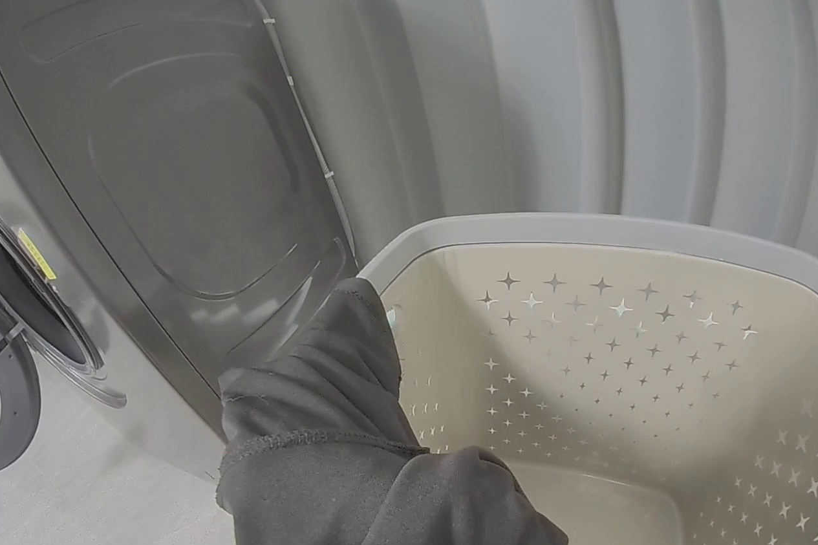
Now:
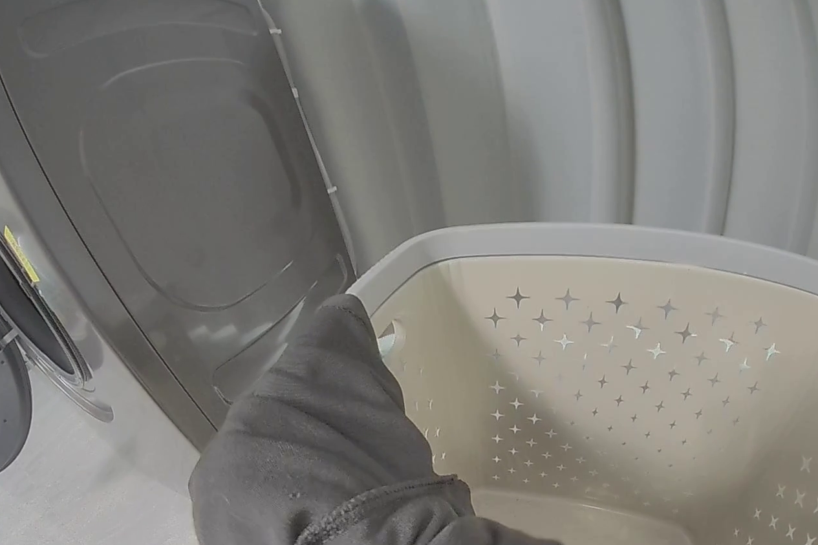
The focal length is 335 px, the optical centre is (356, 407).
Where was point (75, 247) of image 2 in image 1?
[91, 245]
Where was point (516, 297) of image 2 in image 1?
[507, 280]
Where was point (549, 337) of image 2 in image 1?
[539, 317]
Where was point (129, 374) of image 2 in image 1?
[148, 362]
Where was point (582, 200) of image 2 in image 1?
[573, 186]
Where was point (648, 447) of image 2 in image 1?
[634, 419]
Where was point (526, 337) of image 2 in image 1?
[517, 317]
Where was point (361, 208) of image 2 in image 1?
[357, 190]
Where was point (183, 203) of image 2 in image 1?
[190, 197]
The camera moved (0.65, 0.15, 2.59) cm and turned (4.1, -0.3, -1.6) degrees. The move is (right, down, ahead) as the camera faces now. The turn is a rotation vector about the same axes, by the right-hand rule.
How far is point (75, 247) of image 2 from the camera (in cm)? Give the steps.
In image 1: (91, 245)
Lens distortion: too large to triangulate
Depth ≈ 19.4 cm
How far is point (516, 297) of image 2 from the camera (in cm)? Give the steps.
In image 1: (507, 280)
Lens distortion: too large to triangulate
Depth ≈ 25.7 cm
